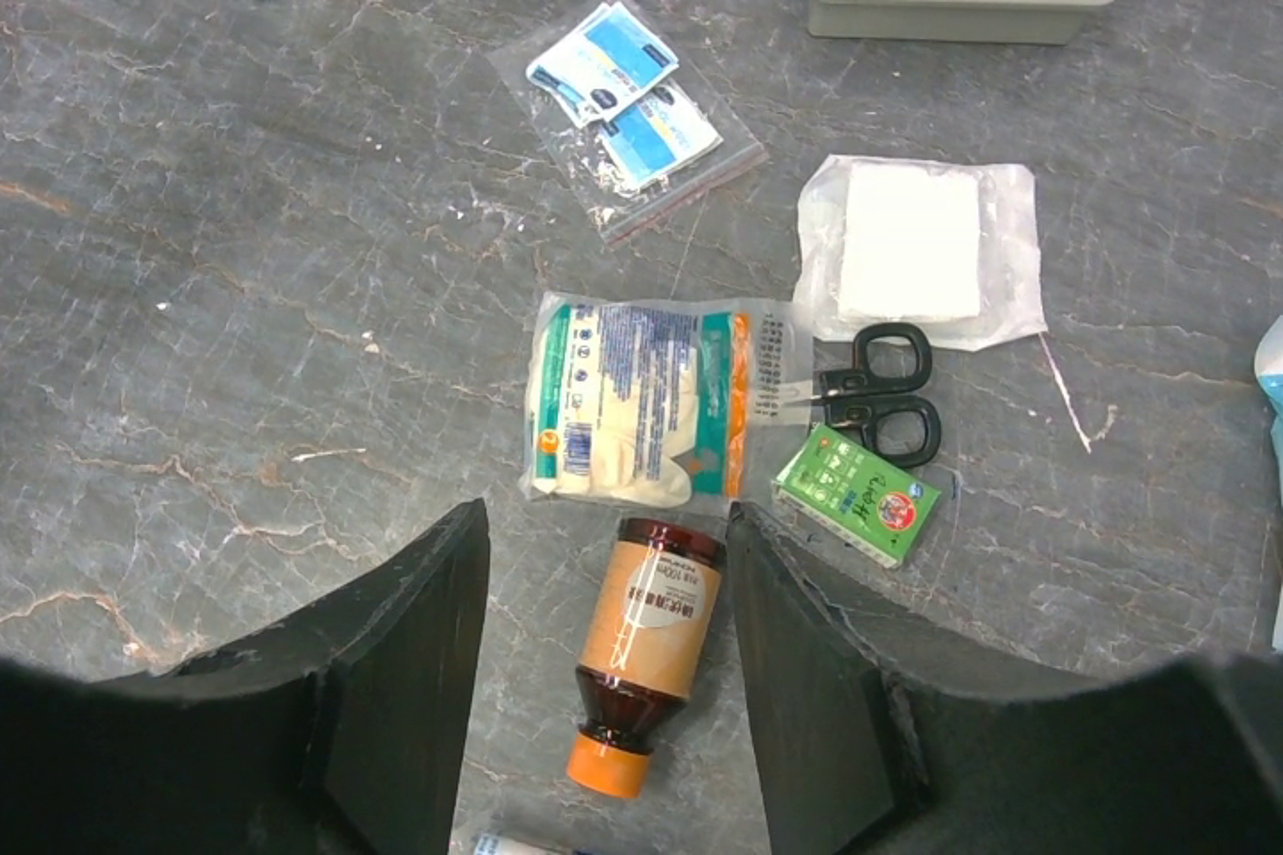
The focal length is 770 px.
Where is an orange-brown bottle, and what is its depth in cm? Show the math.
Pixel: (637, 667)
Edge pixels: (599, 791), (679, 527)
Span in pixels = √((679 − 599)² + (791 − 527)²) = 276 px
Physical span ≈ 9.9 cm
Depth = focal length × physical span ÷ span in pixels = 770 × 9.9 ÷ 276 = 27.6 cm
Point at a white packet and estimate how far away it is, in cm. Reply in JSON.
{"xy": [1009, 319], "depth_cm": 34.4}
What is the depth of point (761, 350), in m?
0.336
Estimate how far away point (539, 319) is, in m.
0.347
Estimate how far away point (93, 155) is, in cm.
40.1
